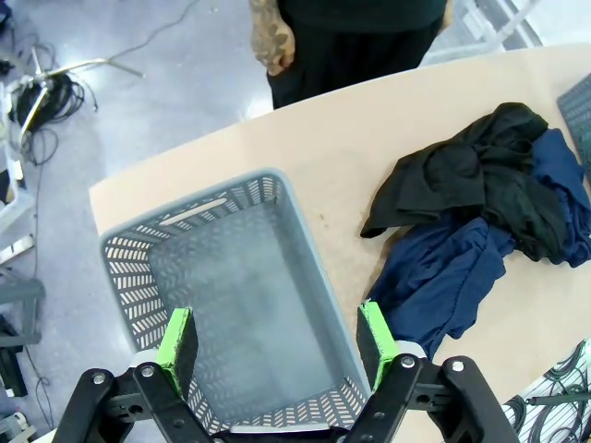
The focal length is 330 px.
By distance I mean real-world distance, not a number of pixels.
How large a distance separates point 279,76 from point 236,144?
34.7 cm

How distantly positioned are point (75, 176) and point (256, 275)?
1.345 meters

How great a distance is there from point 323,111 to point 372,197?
0.146 metres

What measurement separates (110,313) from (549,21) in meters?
2.799

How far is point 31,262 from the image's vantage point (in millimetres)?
1280

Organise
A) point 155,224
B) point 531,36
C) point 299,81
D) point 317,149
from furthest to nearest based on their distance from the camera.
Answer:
point 531,36, point 299,81, point 317,149, point 155,224

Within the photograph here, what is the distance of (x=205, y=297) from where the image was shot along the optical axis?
437 millimetres

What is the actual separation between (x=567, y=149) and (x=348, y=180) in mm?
377

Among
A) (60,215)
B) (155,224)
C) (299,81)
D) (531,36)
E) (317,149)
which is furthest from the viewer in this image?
(531,36)

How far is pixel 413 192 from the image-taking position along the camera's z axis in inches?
15.05

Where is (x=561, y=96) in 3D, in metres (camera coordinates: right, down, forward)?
(0.535, -0.256, 0.482)

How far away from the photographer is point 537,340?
457 millimetres

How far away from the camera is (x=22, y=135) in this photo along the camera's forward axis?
1226 mm

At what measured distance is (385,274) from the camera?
0.424m

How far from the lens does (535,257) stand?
411 millimetres

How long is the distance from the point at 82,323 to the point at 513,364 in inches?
62.49

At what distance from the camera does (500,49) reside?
4.736 ft

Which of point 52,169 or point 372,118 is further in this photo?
point 52,169

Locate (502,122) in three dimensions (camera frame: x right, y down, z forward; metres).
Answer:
(0.311, -0.153, 0.420)

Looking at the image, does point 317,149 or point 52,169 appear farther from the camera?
point 52,169

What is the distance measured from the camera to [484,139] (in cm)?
42.8

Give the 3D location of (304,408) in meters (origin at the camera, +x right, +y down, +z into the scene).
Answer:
(0.011, 0.248, 0.403)

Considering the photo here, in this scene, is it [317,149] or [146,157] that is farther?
[146,157]
